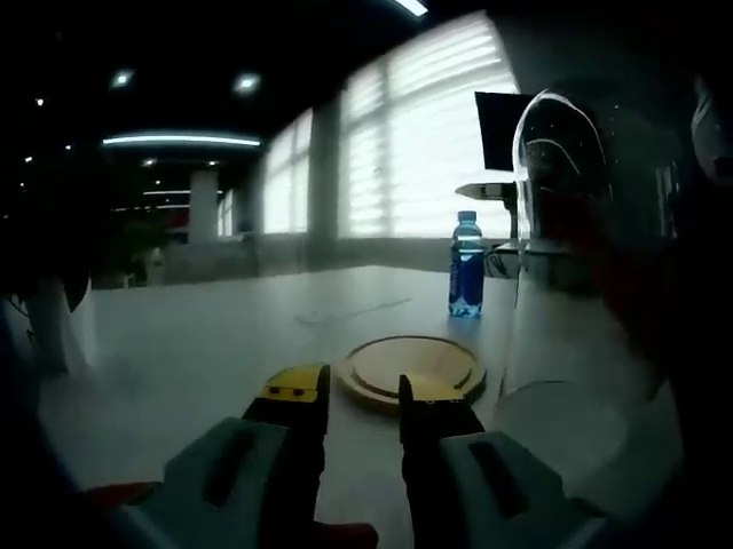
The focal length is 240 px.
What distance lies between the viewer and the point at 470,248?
0.443 meters

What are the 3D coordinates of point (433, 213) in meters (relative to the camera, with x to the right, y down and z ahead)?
(0.439, -0.364, 1.674)

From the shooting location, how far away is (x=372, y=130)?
6.769 ft

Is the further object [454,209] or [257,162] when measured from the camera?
[257,162]

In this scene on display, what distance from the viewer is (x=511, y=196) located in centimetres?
36.3

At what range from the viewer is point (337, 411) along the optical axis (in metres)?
0.196

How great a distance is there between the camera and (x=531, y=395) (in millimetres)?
185

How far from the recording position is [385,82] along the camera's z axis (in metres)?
1.879

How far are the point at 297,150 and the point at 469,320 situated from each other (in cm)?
353.0

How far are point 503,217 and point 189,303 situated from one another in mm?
1565

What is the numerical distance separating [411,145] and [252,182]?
157.44 inches

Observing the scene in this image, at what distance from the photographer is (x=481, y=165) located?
134.8cm

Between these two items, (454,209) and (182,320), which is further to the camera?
(454,209)

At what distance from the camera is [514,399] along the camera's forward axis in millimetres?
186

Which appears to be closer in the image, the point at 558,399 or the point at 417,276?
the point at 558,399

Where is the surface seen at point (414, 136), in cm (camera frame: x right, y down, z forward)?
(33.4, -101.8, 172.6)

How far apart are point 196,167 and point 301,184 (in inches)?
121.76

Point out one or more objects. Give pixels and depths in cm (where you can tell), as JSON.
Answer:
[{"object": "round wooden board", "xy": [414, 368]}, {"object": "pale tabletop", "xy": [206, 331], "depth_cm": 36.0}, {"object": "Mizone bottle", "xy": [464, 263], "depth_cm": 44.7}, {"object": "clear glass cover", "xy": [574, 287]}]
